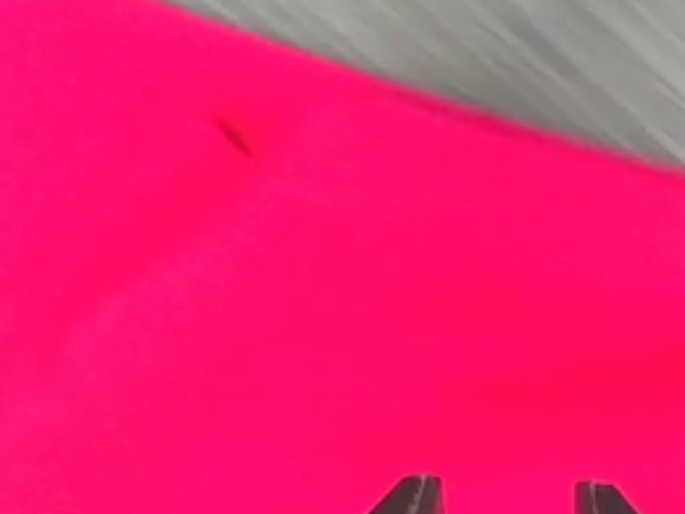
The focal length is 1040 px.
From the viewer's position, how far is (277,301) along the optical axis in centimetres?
23.9

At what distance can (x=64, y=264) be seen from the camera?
23.7 cm

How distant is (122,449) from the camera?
239 mm

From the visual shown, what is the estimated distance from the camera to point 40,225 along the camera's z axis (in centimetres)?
23.7

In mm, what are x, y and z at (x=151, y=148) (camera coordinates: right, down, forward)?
(-40, -23, 237)

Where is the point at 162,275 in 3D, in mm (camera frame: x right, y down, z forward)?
(-39, 5, 238)

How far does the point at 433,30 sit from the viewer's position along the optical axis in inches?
9.38

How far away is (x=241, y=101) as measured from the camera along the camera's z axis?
0.24 metres

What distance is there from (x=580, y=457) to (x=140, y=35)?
137 mm

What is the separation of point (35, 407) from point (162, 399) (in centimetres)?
2.7

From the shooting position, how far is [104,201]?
23.7 centimetres

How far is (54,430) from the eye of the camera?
238mm

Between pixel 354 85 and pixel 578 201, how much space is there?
57mm

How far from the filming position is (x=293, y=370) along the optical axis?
241 mm

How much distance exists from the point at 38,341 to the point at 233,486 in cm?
5.3

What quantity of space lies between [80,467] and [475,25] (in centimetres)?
13.3

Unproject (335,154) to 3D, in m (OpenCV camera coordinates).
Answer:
(-0.001, -0.022, 0.238)

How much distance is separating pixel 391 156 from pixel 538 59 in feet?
0.13
